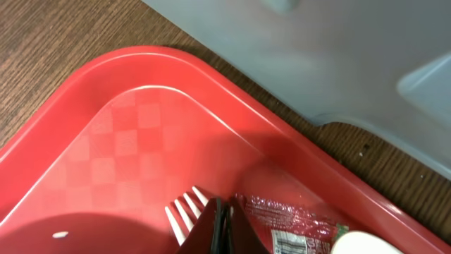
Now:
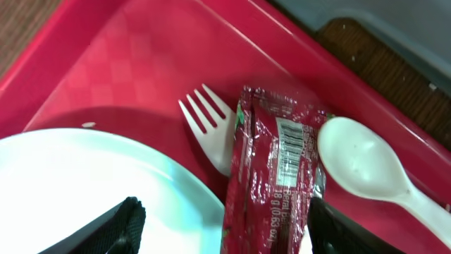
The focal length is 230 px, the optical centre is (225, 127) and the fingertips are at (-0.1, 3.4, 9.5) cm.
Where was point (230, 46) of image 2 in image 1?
[222, 143]
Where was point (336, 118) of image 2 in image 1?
[352, 232]
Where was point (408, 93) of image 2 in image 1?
[430, 192]
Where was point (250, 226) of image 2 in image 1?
out of view
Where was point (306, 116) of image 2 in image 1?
[311, 228]
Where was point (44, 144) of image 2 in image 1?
out of view
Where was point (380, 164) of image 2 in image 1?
out of view
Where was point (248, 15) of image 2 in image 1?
[241, 112]
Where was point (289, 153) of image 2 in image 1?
out of view
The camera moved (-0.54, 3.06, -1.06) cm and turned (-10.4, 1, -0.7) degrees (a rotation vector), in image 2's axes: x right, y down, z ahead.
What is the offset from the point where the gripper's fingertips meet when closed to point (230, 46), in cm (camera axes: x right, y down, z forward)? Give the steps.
Same point in image 1: (222, 143)
Lens distortion: small
Without the rotation = (222, 143) rotated by (10.4, -1, 0.7) degrees = (218, 101)
Disparity in y = 101 - 46 = 55 px
Pixels from centre = 101 - 127 = -26 px
Depth = (focal length * move down - pixels from centre * move ahead) / disparity = (230 * 3.06 - (-26) * (-1.06)) / 55 = (703.8 - 27.56) / 55 = 676.24 / 55 = 12.3 cm
Right of the camera = (x - centre x) * depth / focal length = (230 - 225) * 12.3 / 230 = 0.3 cm
Down from the camera = (y - centre y) * depth / focal length = (46 - 127) * 12.3 / 230 = -4.3 cm
Offset = (right, down, depth) - fingertips = (0.3, -4.3, 12.3) - (-0.1, 3.4, 9.5) = (0.4, -7.7, 2.8) cm
Between the fingers? no
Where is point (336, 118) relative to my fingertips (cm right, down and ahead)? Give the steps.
Same point in image 1: (352, 232)
Lens distortion: small
Without the rotation = (352, 232) rotated by (10.4, -1, 0.7) degrees = (338, 186)
Disparity in y = 186 - 118 = 68 px
Pixels from centre = 186 - 127 = 59 px
Depth = (focal length * move down - pixels from centre * move ahead) / disparity = (230 * 3.06 - 59 * (-1.06)) / 68 = (703.8 - (-62.54)) / 68 = 766.34 / 68 = 11.3 cm
Right of the camera = (x - centre x) * depth / focal length = (336 - 225) * 11.3 / 230 = 5.5 cm
Down from the camera = (y - centre y) * depth / focal length = (118 - 127) * 11.3 / 230 = -0.4 cm
Offset = (right, down, depth) - fingertips = (5.5, -0.4, 11.3) - (-0.1, 3.4, 9.5) = (5.6, -3.8, 1.8) cm
Between the fingers? no
